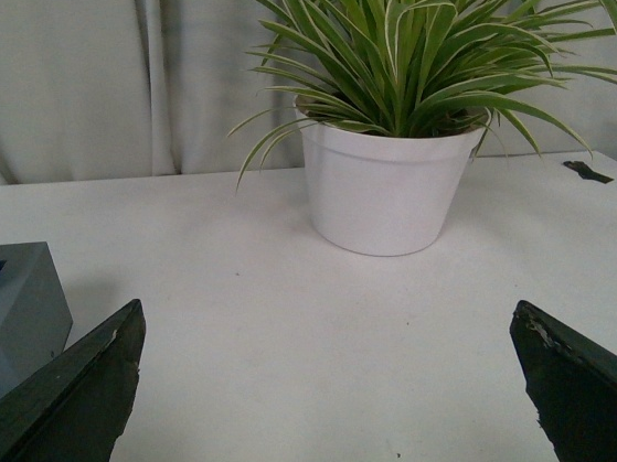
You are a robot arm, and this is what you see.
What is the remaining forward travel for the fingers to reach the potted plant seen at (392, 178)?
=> Roughly 26.4 cm
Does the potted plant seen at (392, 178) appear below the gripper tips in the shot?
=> No
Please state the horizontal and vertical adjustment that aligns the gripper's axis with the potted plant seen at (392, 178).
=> 8.5 cm to the right; 9.4 cm down
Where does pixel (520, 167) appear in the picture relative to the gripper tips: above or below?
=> Above
